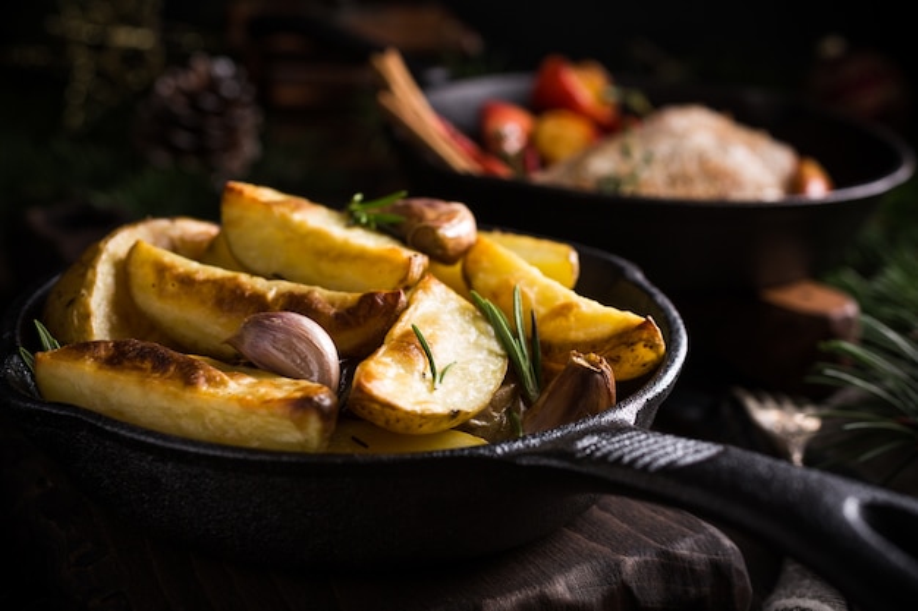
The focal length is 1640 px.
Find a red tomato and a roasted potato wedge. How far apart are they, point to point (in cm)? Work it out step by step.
Red tomato: pixel (575, 90), depth ≈ 74.9 cm
Roasted potato wedge: pixel (188, 396), depth ≈ 38.9 cm
Difference across the image ≈ 16.8 cm
Depth difference = 74.9 - 38.9 = 36.0 cm
Straight-line distance = sqrt(difference across the image^2 + depth difference^2) = sqrt(16.8^2 + 36.0^2) = 39.7 cm
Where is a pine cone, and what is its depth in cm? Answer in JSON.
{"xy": [201, 119], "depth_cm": 82.4}
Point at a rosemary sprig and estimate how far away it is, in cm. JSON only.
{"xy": [516, 342], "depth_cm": 42.7}
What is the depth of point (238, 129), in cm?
83.1
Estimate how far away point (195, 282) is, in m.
0.427
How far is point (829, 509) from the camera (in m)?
0.358
